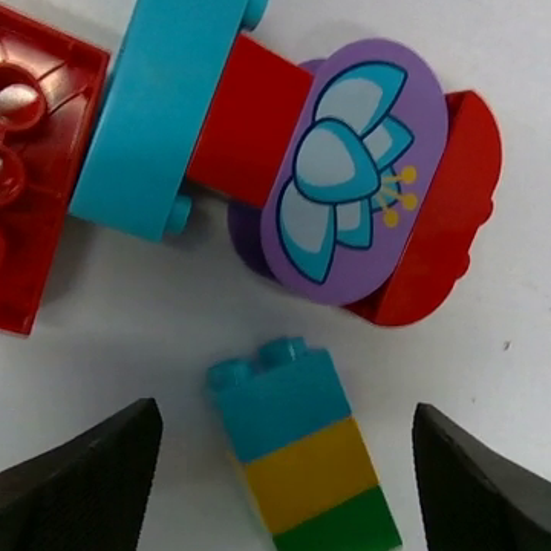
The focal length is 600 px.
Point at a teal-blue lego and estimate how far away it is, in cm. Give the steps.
Location: (192, 14)
Endpoints: (111, 72), (208, 108)
Size in pixels = √((208 - 111)² + (108 - 72)²) = 103 px
True size ≈ 2.0 cm
Depth = focal length · true size / size in pixels = 600 · 2.0 / 103 = 11.7 cm
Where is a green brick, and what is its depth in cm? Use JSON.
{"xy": [351, 534], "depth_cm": 15.2}
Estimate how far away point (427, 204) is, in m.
0.149
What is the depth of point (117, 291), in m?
0.158
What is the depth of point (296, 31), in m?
0.157
